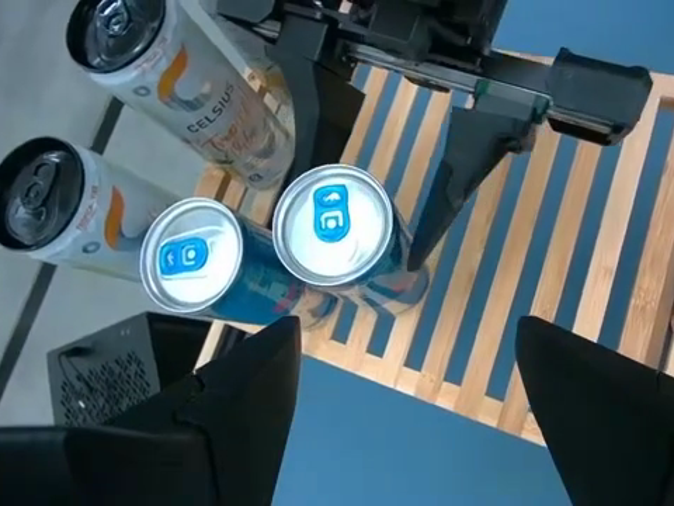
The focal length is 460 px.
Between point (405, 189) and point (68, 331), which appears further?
point (68, 331)

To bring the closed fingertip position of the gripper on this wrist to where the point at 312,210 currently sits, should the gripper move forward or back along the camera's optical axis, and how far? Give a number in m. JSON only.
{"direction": "forward", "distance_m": 0.083}

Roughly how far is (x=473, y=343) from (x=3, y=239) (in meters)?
0.27

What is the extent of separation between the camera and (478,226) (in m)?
0.32

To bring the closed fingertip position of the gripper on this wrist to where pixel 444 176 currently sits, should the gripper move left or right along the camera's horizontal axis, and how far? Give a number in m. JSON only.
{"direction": "right", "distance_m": 0.031}

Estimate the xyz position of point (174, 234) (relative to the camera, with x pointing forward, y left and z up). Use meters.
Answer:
(0.203, 0.070, 0.008)

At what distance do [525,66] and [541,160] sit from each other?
0.15 metres

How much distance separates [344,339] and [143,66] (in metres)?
0.21

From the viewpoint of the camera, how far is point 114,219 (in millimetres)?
221

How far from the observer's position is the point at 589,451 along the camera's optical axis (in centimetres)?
7.4

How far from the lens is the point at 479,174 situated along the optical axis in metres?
0.20

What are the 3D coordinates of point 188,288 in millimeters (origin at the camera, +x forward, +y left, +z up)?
(195, 62, -15)

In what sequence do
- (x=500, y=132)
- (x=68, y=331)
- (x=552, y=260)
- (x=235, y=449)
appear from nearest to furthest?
1. (x=235, y=449)
2. (x=500, y=132)
3. (x=552, y=260)
4. (x=68, y=331)

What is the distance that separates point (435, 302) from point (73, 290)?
1742 millimetres

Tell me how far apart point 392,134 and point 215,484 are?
30.2 centimetres

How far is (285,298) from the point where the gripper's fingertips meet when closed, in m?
0.14

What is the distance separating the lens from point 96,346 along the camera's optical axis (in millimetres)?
897

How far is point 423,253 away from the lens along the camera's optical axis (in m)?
0.22

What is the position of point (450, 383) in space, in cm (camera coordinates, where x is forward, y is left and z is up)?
(29.9, -7.6, -8.7)

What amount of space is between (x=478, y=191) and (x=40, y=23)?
2.48m

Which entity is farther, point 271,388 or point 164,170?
point 164,170

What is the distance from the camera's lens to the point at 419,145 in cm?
32.7

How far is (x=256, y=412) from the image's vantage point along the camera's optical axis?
0.08 m

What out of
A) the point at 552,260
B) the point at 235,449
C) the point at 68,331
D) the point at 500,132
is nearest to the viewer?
the point at 235,449

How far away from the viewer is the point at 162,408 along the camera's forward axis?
0.07m

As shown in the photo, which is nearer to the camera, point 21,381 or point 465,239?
point 465,239

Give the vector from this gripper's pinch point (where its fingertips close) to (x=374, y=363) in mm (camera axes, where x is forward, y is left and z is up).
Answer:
(205, -9, -56)
